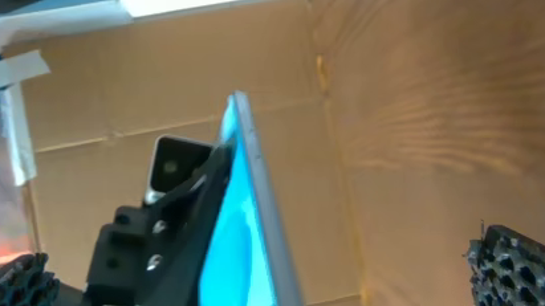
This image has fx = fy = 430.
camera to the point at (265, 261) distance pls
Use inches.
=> about 4 inches
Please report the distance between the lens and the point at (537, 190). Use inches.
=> about 13 inches
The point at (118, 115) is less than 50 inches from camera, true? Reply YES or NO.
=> YES
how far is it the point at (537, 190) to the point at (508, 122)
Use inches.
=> about 2 inches
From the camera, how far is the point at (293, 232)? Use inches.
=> about 33 inches
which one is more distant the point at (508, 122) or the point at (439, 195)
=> the point at (439, 195)
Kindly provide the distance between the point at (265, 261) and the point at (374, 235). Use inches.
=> about 25 inches
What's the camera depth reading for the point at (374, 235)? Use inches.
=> about 28 inches
